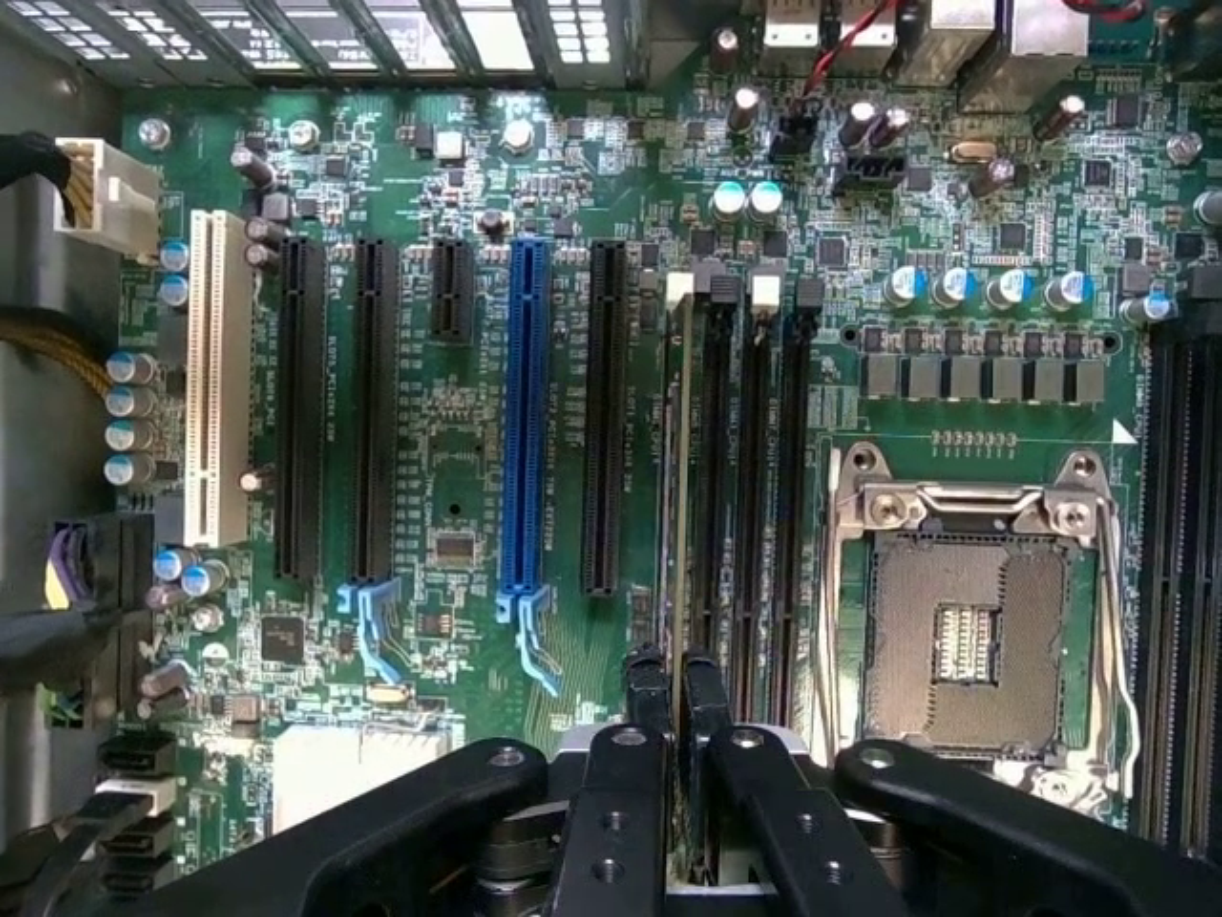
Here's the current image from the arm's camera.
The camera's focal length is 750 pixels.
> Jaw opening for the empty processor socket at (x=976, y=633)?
4.9 cm
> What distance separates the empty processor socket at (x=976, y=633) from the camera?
19.4 cm
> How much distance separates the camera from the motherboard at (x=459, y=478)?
20.2 cm
